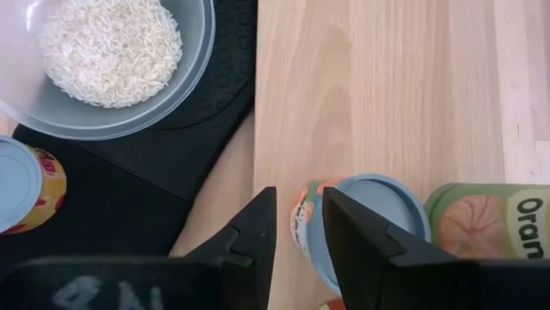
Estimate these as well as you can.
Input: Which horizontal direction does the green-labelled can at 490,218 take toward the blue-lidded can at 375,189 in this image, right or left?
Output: left
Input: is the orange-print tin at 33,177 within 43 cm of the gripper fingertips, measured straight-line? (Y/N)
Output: Y
